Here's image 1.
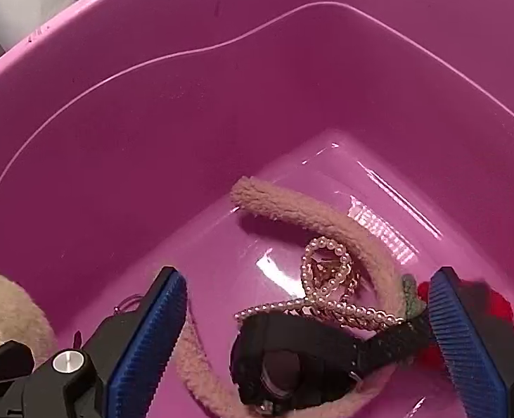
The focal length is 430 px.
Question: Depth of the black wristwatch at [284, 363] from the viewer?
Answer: 22.5 cm

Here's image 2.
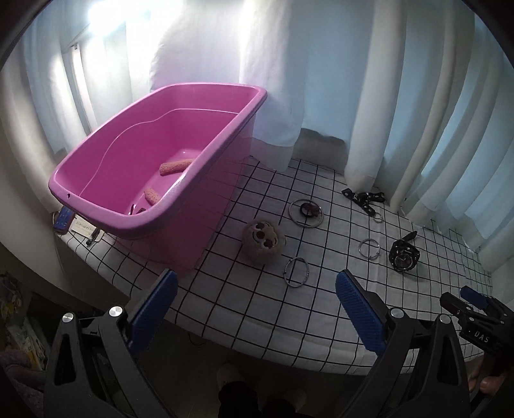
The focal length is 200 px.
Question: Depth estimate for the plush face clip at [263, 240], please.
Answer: 29.8 cm

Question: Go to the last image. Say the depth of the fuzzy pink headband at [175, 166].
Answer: 41.9 cm

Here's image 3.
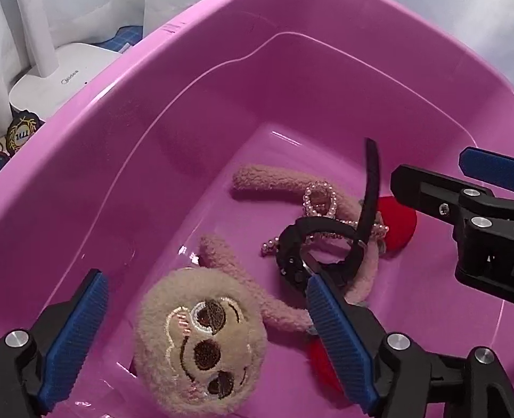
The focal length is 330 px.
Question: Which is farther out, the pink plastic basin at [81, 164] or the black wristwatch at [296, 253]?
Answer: the black wristwatch

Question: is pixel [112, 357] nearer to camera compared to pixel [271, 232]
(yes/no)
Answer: yes

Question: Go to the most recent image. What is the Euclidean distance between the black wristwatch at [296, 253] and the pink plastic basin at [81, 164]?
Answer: 17.2 cm

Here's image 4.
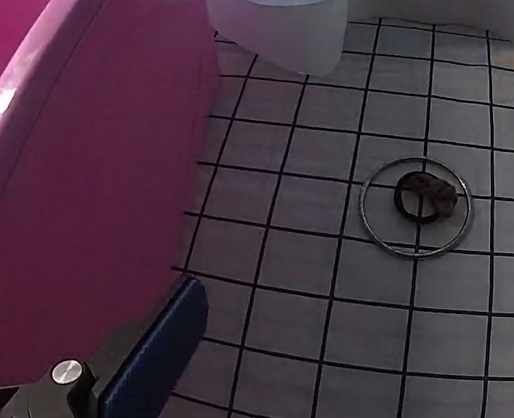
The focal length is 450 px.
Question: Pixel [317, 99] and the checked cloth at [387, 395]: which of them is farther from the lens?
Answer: pixel [317, 99]

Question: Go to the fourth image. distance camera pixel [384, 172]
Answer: 28.3 cm

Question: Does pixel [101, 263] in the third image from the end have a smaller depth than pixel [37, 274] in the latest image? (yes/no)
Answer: no

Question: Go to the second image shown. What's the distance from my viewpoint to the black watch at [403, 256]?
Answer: 29.2 cm

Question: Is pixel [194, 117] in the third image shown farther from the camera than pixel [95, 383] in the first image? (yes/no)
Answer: yes

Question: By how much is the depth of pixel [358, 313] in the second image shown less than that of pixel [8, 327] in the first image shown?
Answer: 7.1 cm

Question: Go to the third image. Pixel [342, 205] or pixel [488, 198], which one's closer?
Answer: pixel [488, 198]

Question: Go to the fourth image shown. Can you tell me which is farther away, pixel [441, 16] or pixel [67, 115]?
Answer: pixel [441, 16]

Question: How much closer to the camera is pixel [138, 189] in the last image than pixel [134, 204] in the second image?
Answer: 13.2 cm

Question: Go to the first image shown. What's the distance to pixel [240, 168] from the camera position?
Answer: 30.3 cm

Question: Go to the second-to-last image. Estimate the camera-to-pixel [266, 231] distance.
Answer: 30.2 cm

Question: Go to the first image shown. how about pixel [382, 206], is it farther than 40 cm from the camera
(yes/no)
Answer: no

